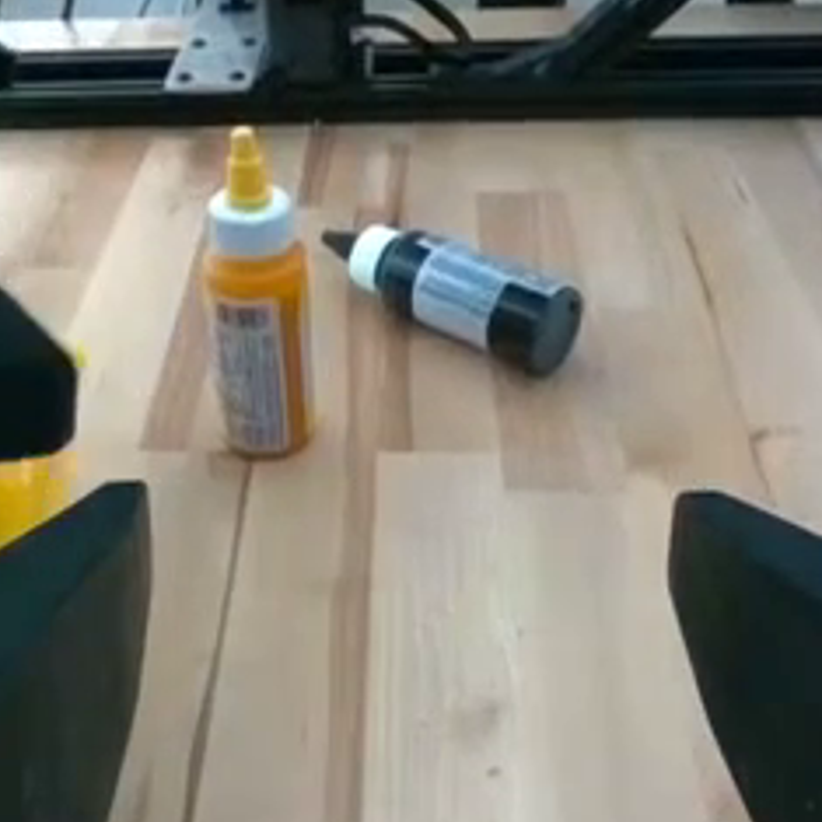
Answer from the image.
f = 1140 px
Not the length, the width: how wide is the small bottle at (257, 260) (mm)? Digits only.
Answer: 32
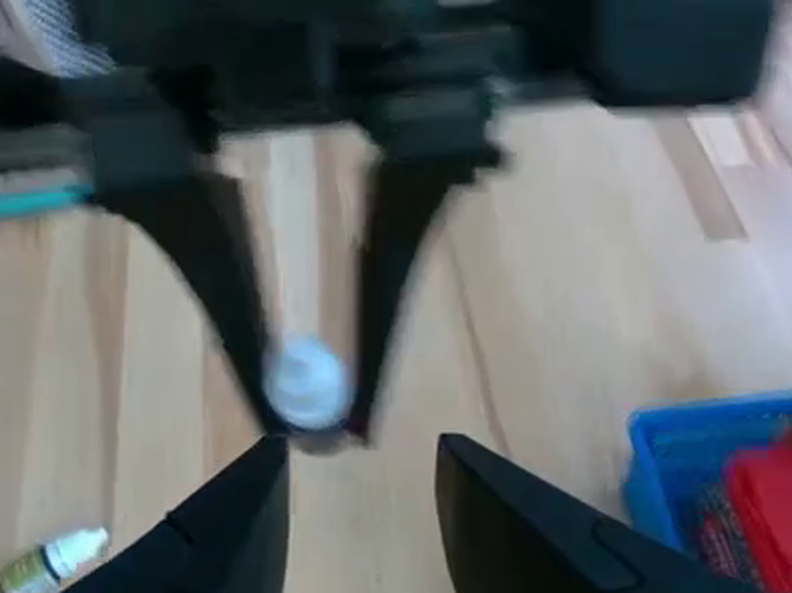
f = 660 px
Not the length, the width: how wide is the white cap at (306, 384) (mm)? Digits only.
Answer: 19
